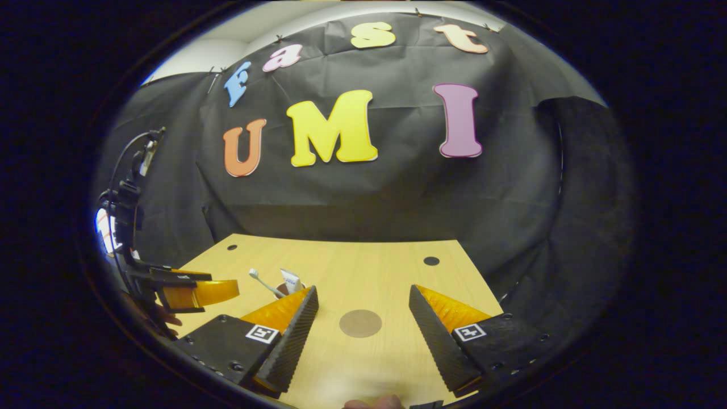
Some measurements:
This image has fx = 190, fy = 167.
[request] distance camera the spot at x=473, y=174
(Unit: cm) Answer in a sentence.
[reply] The camera sees the spot at x=473, y=174 at a depth of 54.2cm.
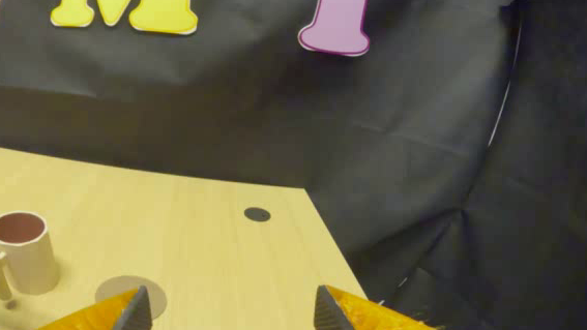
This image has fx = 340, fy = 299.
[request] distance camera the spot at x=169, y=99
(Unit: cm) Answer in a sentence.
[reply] The camera sees the spot at x=169, y=99 at a depth of 67.1cm.
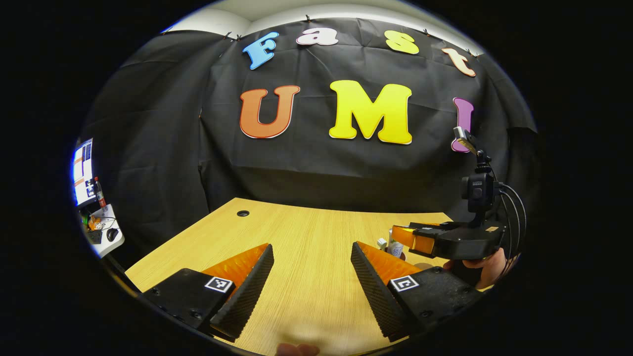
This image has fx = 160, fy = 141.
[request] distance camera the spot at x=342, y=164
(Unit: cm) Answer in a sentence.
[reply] The camera sees the spot at x=342, y=164 at a depth of 64.4cm.
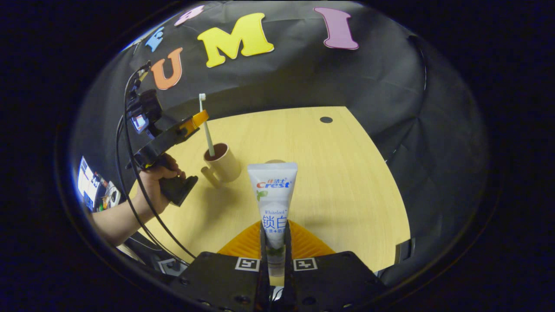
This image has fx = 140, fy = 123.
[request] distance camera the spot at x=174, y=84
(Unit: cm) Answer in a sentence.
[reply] The camera sees the spot at x=174, y=84 at a depth of 49.2cm.
